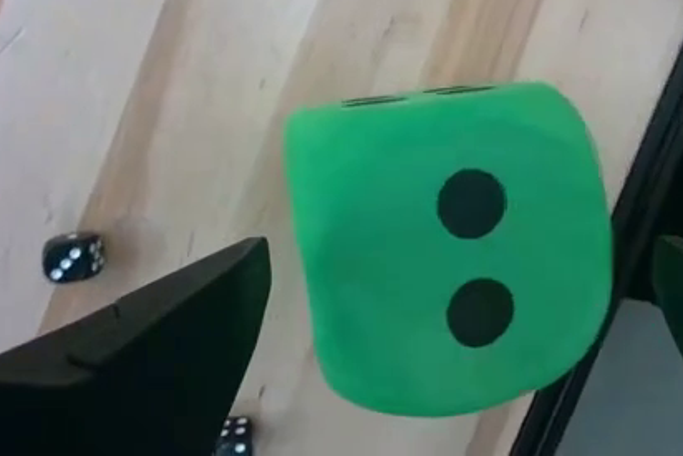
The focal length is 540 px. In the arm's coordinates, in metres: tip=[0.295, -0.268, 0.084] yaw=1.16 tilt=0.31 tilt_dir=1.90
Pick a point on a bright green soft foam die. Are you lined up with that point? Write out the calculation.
Bright green soft foam die: pixel (451, 206)
Going straight down, the gripper lands at: (446, 236)
Error right in the image ≈ 0.001 m
Error up in the image ≈ 0.007 m
Image right, in the arm's axes = (cos(yaw), sin(yaw)) = (cos(1.16), sin(1.16)) = (0.399, 0.917)
Image up, in the arm's axes = (-sin(yaw), cos(yaw)) = (-0.917, 0.399)
Move = error right × image right + error up × image up = 0.001 × (0.399, 0.917) + 0.007 × (-0.917, 0.399) = (-0.006, 0.004) m
New position = tip + move = (0.295, -0.268) + (-0.006, 0.004) = (0.289, -0.264) m
Distance to move = √((-0.006)² + 0.004²) = 0.007 m
Lined up (within 0.02 m)? 0.007 < 0.02, so yes
